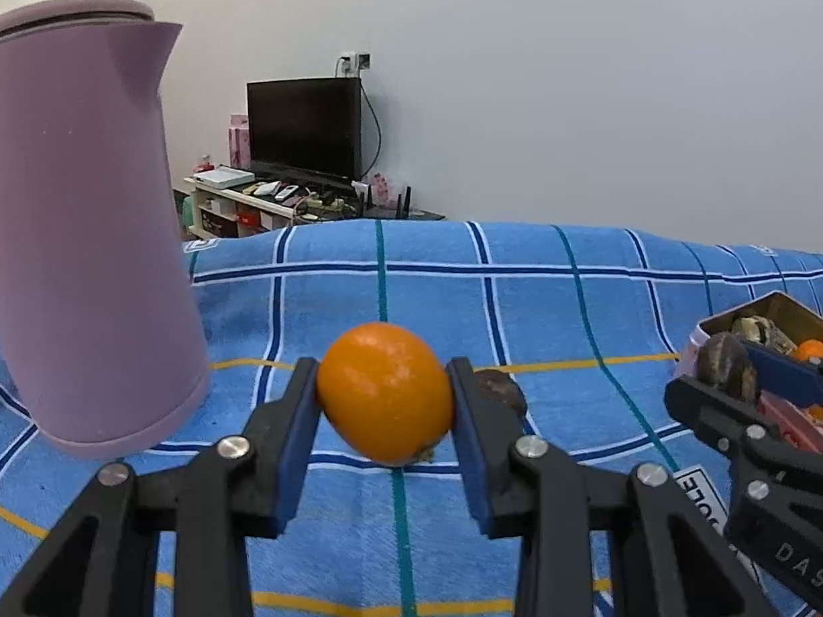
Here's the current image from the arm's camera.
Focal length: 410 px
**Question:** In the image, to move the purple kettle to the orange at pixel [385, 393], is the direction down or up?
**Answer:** down

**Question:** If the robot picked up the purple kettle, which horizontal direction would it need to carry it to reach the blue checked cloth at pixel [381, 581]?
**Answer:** right

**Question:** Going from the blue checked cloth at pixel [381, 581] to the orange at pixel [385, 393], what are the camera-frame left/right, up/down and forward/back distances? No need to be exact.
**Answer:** right 1 mm, then up 98 mm, then back 36 mm

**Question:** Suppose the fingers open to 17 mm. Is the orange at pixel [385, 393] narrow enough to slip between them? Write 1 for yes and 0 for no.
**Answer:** 0

